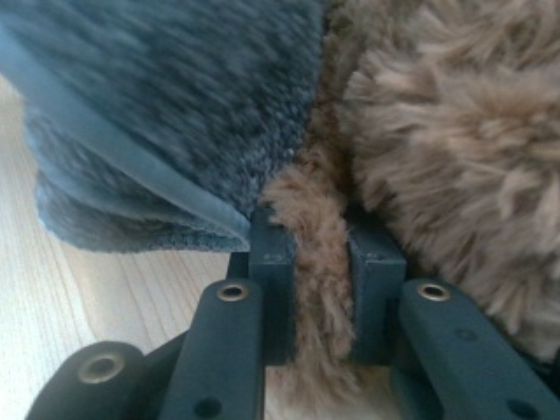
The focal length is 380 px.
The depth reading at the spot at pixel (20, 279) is 0.160 metres.
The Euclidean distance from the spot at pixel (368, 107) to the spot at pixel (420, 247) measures 0.032 metres.
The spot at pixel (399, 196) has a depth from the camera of 0.082 metres.
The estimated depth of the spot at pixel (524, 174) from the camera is 0.064 metres.
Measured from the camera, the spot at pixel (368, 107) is 0.083 metres away.
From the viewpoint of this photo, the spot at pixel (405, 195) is 0.080 metres away.
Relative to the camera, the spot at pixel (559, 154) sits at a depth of 0.061 metres.
